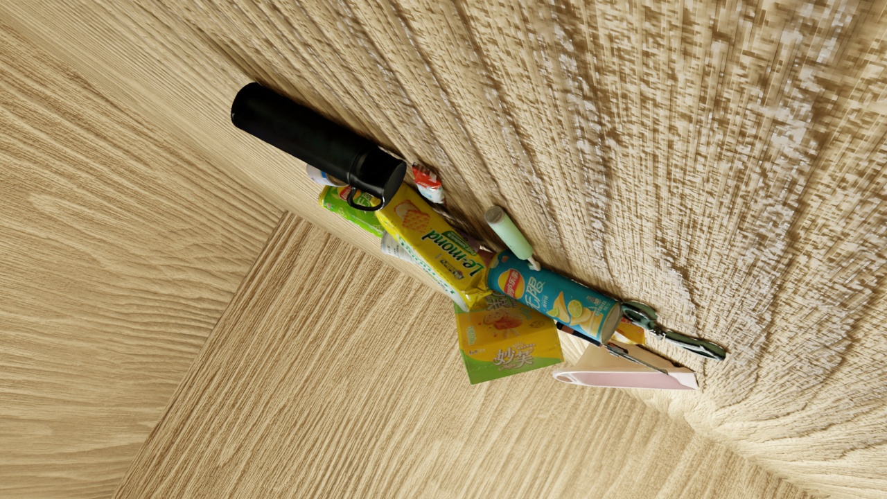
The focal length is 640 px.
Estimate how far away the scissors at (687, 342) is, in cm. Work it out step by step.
Opposite edges: (621, 304), (722, 360)
True span across the line of sight ≈ 16.8 cm
Apparent span = sqrt((722 - 621)^2 + (360 - 304)^2) = 115 px
Depth = focal length * true span / apparent span = 640 * 16.8 / 115 = 93.5 cm
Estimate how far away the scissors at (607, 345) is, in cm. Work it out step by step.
Opposite edges: (556, 323), (665, 373)
True span across the line of sight ≈ 19.1 cm
Apparent span = sqrt((665 - 556)^2 + (373 - 323)^2) = 120 px
Depth = focal length * true span / apparent span = 640 * 19.1 / 120 = 101.9 cm
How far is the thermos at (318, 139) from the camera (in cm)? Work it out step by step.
Opposite edges: (236, 93), (394, 195)
True span across the line of sight ≈ 25.3 cm
Apparent span = sqrt((394 - 236)^2 + (195 - 93)^2) = 188 px
Depth = focal length * true span / apparent span = 640 * 25.3 / 188 = 86.1 cm
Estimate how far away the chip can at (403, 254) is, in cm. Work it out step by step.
Opposite edges: (380, 250), (494, 254)
True span across the line of sight ≈ 21.0 cm
Apparent span = sqrt((494 - 380)^2 + (254 - 250)^2) = 114 px
Depth = focal length * true span / apparent span = 640 * 21.0 / 114 = 117.9 cm
